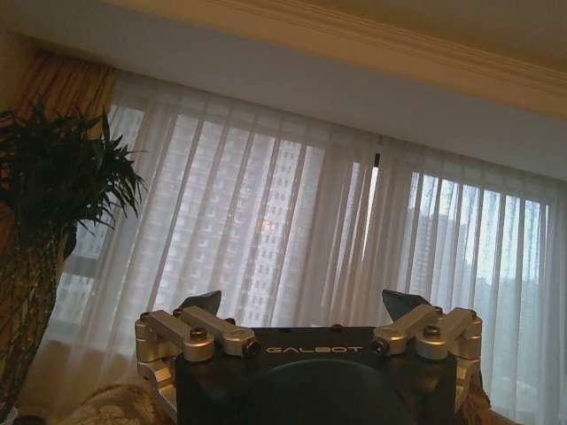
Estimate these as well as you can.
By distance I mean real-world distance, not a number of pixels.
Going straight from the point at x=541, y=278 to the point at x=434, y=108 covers 164 cm.
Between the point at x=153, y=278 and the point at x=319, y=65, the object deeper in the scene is the point at x=153, y=278.
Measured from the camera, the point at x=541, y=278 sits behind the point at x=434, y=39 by 85 cm.
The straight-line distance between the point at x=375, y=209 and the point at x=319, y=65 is 117 cm.
